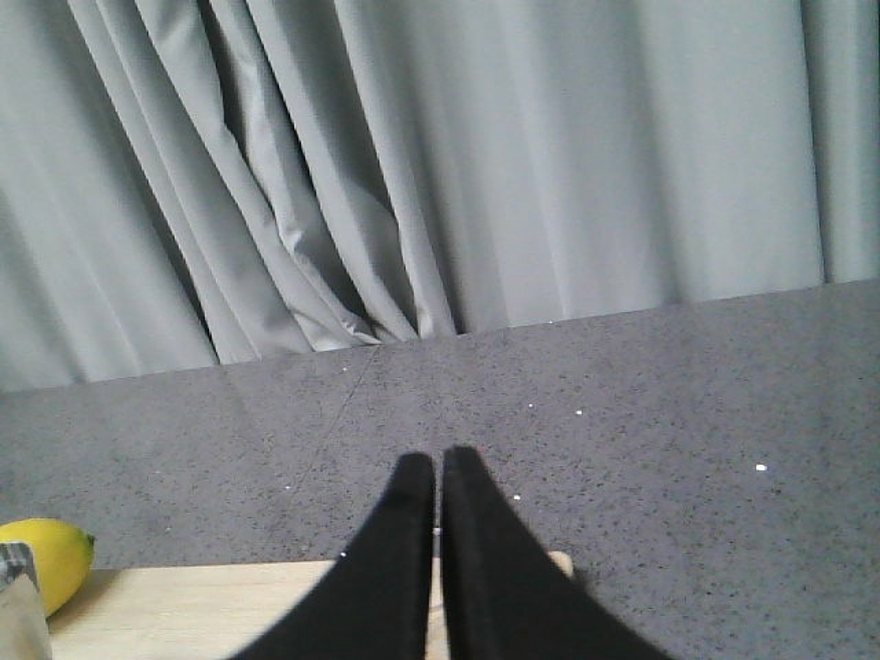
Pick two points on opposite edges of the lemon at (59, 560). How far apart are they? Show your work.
Actual size ≈ 5.2 cm
Edges: (33, 518), (77, 589)
Apparent size = √((77 − 33)² + (589 − 518)²) = 84 px
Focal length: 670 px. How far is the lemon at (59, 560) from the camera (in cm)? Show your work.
Distance from the camera = focal length × actual size / apparent size = 670 × 5.2 / 84 = 41.5 cm
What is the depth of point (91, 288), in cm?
76.9
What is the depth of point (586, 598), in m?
0.073
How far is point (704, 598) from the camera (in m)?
0.347
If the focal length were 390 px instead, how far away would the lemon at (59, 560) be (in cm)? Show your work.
Distance from the camera = focal length × actual size / apparent size = 390 × 5.2 / 84 = 24.1 cm
